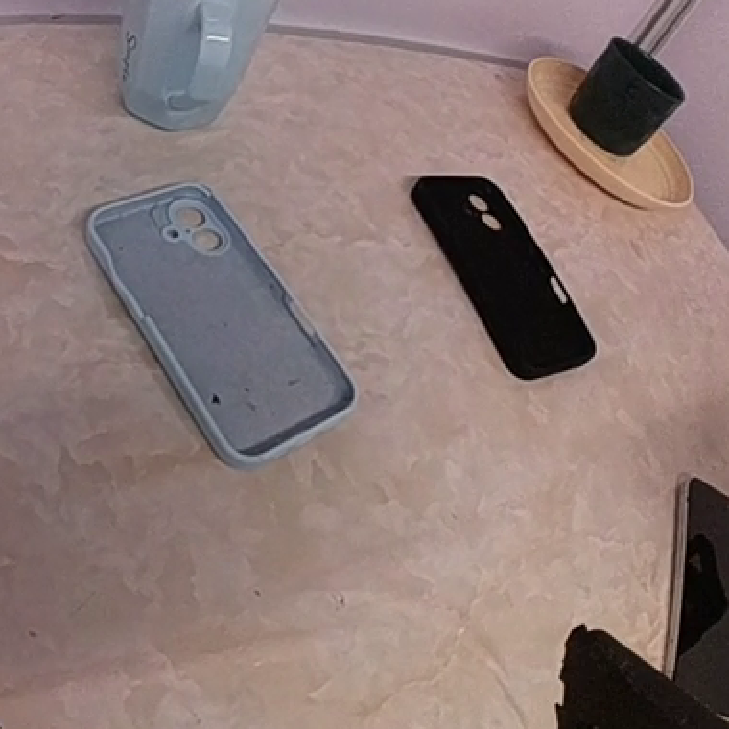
**Question:** The phone is where the blue case at (223, 321) has to end up. Which way does it move, left or right?
**Answer:** right

**Question:** Does the claw lie to the right of the mug here? Reply YES or NO.
**Answer:** YES

**Question:** In terms of the image's left and right, which way does the mug go to reach the black case at (503, 273)?
**Answer:** right

